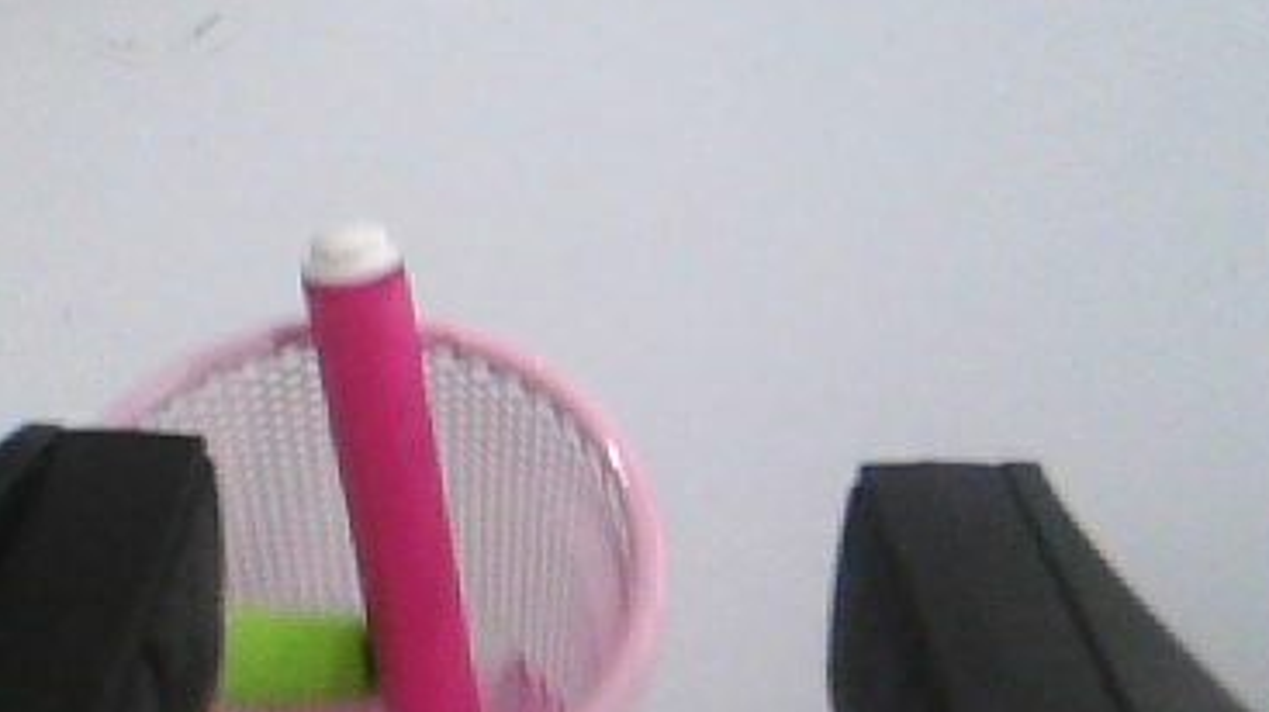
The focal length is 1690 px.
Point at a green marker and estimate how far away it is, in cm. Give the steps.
Location: (288, 658)
Edges: (297, 613), (297, 703)
Apparent size = 703 - 613 = 90 px
Physical size: about 1.3 cm
Depth = focal length * physical size / apparent size = 1690 * 1.3 / 90 = 24.4 cm
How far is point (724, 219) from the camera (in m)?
0.408
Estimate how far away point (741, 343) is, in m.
0.383
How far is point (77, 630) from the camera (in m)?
0.092
